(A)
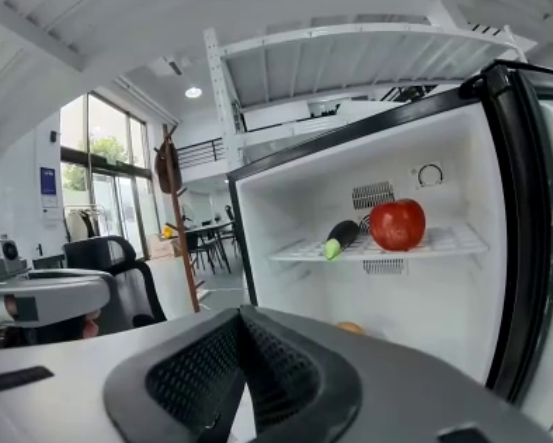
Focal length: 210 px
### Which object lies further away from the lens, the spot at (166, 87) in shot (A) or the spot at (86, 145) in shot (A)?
The spot at (166, 87) in shot (A) is further away.

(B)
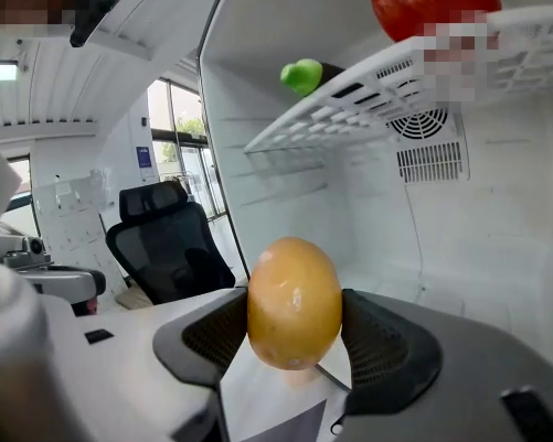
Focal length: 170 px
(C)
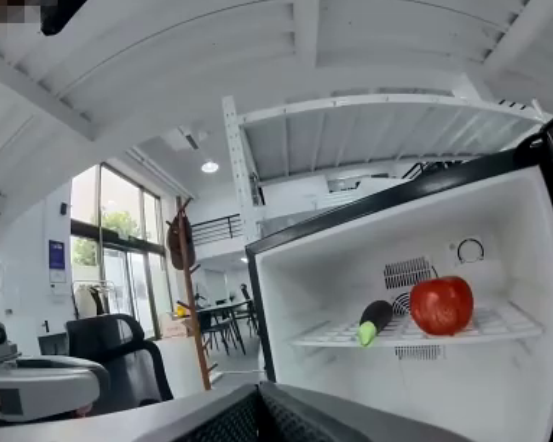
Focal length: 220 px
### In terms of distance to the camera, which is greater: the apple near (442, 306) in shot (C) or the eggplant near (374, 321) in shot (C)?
That's the eggplant.

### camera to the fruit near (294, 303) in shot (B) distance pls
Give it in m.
0.09m.

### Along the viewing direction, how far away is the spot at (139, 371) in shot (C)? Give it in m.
Approximately 0.66m.

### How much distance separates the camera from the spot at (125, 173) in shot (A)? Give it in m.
4.27m or so.

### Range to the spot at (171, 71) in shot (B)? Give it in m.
That's 2.96m.

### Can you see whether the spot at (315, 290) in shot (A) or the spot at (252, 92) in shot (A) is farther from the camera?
The spot at (252, 92) in shot (A), by depth.

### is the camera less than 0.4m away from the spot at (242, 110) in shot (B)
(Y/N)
Y

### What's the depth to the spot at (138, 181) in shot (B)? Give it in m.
Approximately 2.69m.

